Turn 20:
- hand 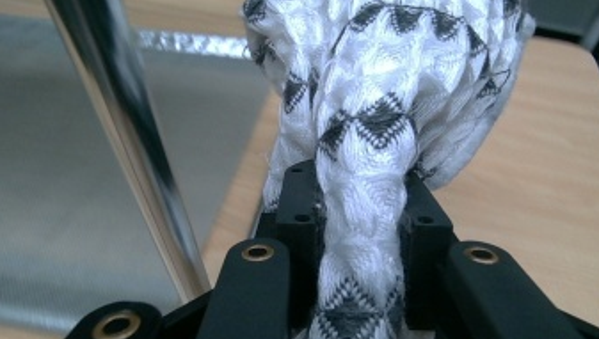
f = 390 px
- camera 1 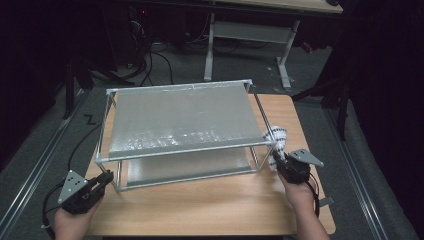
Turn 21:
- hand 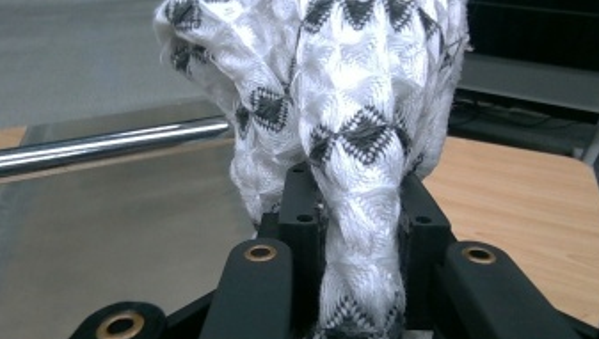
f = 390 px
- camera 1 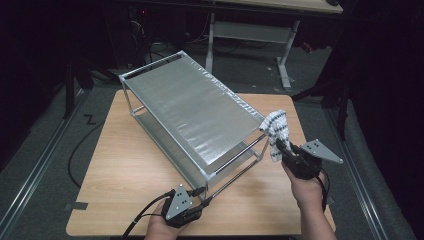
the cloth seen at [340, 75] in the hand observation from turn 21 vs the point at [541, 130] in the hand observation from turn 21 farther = the point at [541, 130] in the hand observation from turn 21
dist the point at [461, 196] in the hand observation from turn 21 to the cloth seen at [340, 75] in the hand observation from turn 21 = 358 mm
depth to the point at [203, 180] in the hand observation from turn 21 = 425 mm
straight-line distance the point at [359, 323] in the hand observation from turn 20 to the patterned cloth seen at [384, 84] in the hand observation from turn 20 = 52 mm
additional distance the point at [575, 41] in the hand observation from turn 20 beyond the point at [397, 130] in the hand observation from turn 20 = 1292 mm
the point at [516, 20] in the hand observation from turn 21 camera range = 1426 mm
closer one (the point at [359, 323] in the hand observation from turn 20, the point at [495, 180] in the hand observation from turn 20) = the point at [359, 323] in the hand observation from turn 20
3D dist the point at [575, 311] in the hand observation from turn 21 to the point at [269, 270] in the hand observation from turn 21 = 313 mm
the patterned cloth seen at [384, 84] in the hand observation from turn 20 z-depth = 87 mm
